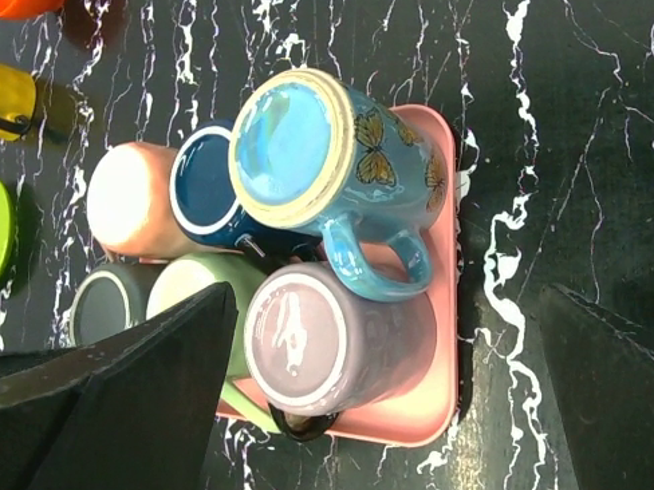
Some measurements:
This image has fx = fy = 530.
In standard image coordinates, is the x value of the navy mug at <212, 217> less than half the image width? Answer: Yes.
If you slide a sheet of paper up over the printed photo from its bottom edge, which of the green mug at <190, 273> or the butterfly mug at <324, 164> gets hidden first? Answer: The green mug.
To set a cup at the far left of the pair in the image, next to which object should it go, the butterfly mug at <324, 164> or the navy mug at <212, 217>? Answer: The navy mug.
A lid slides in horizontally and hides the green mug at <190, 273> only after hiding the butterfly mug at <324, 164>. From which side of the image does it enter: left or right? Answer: Right.
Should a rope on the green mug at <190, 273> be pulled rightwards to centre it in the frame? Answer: Yes.
